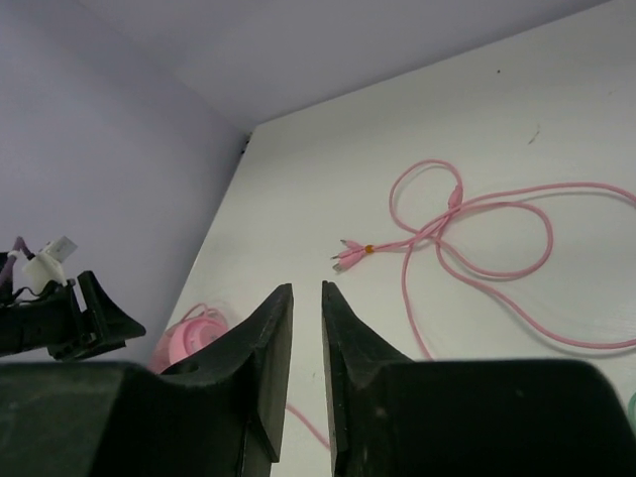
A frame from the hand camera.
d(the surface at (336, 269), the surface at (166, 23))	584 millimeters
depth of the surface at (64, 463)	31 millimeters
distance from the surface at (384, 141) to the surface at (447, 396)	612 millimeters
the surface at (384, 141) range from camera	614 millimeters
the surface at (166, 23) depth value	753 millimeters
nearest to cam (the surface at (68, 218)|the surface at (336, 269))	The surface at (336, 269)
